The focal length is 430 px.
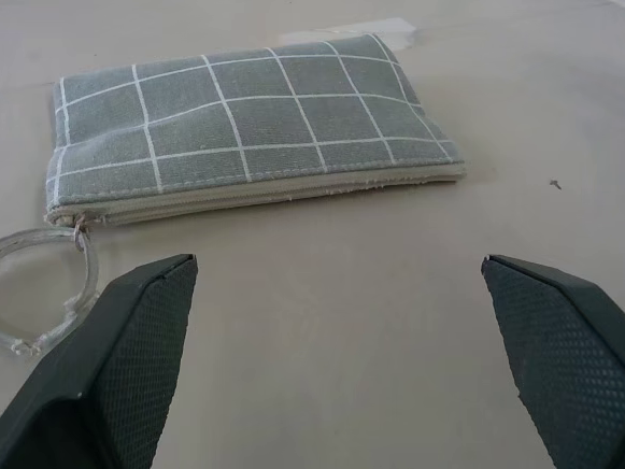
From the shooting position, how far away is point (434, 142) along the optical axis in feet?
0.769

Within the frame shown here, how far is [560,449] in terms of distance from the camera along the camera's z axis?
0.072 metres

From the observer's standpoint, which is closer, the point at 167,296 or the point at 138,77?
the point at 167,296

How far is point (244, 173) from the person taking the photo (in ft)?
0.629

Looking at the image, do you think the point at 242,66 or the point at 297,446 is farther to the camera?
the point at 242,66

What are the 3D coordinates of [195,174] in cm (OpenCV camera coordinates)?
(-5.2, -2.6, 18.8)

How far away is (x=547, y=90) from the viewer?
13.15 inches

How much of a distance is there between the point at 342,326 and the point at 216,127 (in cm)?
11.3

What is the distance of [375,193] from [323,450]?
130 mm

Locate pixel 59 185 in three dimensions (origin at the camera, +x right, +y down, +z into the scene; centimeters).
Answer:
(-10.8, -2.1, 17.9)

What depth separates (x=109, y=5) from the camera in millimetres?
343

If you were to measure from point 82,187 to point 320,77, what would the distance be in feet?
0.448

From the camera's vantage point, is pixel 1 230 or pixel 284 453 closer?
pixel 284 453

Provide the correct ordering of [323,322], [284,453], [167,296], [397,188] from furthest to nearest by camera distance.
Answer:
[397,188] → [323,322] → [284,453] → [167,296]

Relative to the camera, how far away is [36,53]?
0.275 m

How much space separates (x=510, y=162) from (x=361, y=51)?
11.2 cm

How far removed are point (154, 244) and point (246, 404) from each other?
0.267 feet

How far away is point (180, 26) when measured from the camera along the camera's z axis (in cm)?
33.3

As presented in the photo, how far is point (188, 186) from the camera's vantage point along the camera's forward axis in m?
0.184

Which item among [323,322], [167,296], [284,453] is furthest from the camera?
[323,322]

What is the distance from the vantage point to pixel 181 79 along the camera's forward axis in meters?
0.230

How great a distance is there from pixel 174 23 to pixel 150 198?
22.1 cm

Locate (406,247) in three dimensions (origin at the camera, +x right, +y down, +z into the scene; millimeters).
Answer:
(43, 6, 196)
